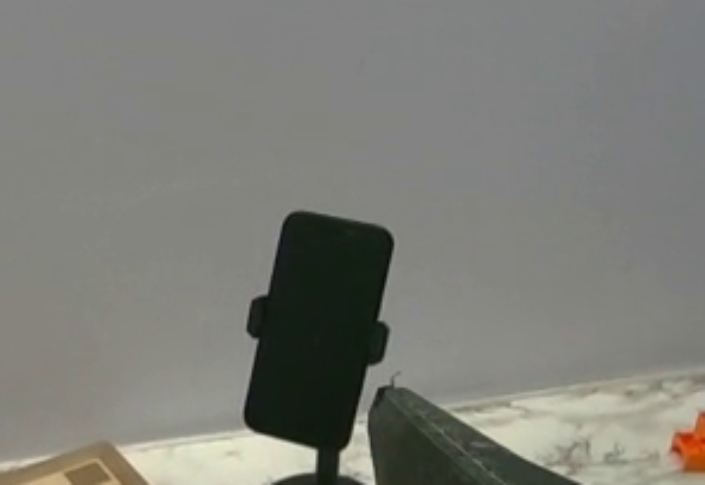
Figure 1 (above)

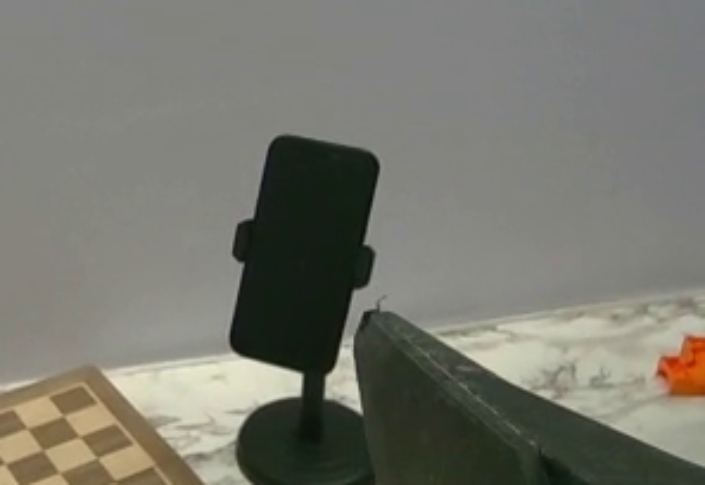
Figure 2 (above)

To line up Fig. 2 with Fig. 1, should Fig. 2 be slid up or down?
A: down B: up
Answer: A
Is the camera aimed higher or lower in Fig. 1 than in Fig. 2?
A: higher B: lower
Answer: A
